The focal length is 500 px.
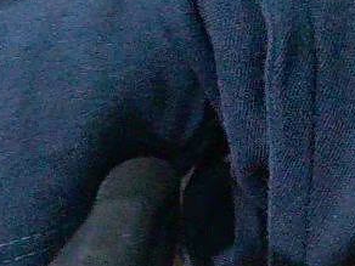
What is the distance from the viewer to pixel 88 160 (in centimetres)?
9.1

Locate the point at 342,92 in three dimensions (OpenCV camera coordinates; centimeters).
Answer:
(2.5, -0.6, 7.3)

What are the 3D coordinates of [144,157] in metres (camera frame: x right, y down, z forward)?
(-0.006, 0.005, 0.089)

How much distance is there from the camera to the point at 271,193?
0.249ft

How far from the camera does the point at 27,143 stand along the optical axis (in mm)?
90

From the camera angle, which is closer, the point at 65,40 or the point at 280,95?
the point at 280,95

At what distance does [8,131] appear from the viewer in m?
0.091

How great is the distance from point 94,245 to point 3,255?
34mm

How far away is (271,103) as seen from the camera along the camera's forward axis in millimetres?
74

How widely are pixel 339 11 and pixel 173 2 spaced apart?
0.096 ft

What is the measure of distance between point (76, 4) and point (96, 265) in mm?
53

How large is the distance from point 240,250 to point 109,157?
0.031 metres

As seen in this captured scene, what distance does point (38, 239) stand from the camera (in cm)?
9.2

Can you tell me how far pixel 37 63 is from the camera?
93 mm

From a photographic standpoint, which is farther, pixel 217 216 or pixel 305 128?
pixel 217 216

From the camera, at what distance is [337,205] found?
0.241 feet
